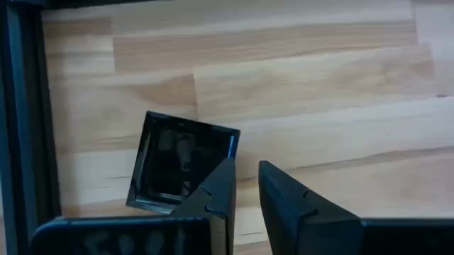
left or right to line up w/ the small square plate @ column 180, row 163?
=> left
